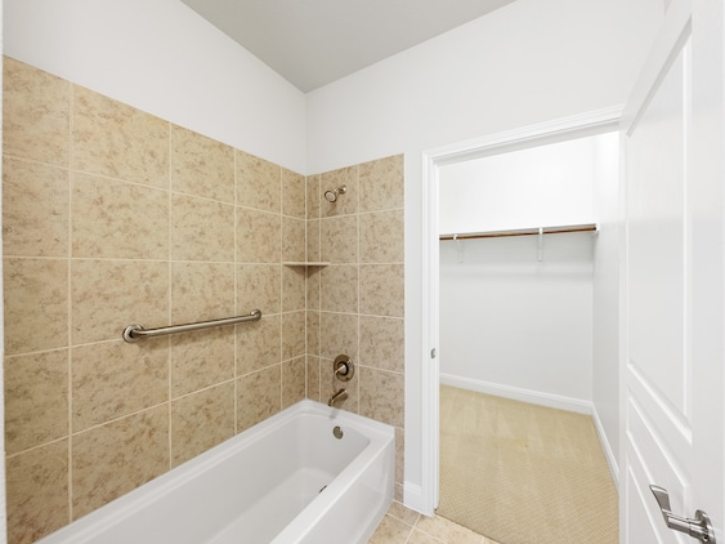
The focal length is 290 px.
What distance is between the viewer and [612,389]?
1.72 m

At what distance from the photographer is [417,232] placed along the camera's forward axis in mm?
1539

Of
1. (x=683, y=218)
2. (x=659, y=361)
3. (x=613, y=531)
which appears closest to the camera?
(x=683, y=218)

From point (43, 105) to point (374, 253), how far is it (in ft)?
4.58

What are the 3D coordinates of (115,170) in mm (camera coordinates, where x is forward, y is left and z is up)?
(1126, 943, 387)

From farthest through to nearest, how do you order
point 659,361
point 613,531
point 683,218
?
point 613,531 > point 659,361 > point 683,218

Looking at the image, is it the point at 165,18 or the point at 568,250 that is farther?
the point at 568,250

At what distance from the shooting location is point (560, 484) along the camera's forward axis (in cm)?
170

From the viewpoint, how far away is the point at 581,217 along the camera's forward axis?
94.2 inches

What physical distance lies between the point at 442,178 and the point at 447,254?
32.5 inches

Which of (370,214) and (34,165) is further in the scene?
(370,214)

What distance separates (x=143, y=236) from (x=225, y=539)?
1.42 m

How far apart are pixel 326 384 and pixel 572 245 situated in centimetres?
234

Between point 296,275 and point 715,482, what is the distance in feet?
5.85

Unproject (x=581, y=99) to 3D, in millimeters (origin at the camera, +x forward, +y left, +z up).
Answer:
(1169, -897, 703)

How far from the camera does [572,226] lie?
90.4 inches

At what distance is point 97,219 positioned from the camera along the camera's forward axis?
1.08 metres

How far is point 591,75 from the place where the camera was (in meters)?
1.15

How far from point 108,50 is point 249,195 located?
73cm

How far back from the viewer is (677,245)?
0.60 meters

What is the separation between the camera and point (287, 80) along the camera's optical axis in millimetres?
1859

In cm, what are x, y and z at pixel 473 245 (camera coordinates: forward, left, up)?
(294, -114, 27)

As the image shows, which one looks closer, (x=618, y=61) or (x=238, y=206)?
(x=618, y=61)
